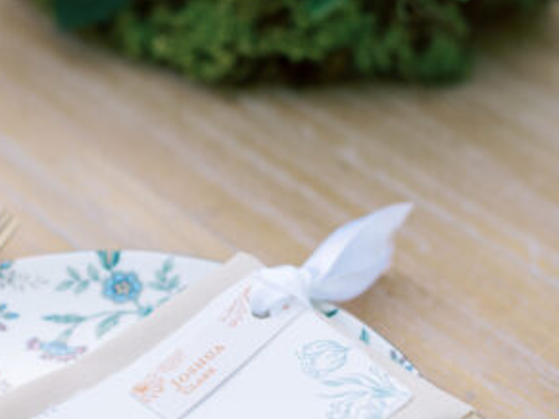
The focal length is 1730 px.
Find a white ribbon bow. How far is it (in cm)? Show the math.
Position in the image: (333, 264)
Opposite edges: (252, 312), (412, 208)
Size in the image = sqrt((412 - 252)^2 + (312 - 208)^2) = 191 px
True size: about 7.1 cm
Distance from the camera = focal length * true size / size in the image = 1730 * 7.1 / 191 = 64.3 cm
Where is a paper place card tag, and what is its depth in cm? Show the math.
Position in the image: (208, 354)
Opposite edges: (146, 406), (298, 302)
Size in the image = sqrt((298 - 146)^2 + (406 - 302)^2) = 184 px
True size: about 6.4 cm
Distance from the camera = focal length * true size / size in the image = 1730 * 6.4 / 184 = 60.2 cm
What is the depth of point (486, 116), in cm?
82.0
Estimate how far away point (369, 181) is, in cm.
77.5
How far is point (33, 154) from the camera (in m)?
0.790
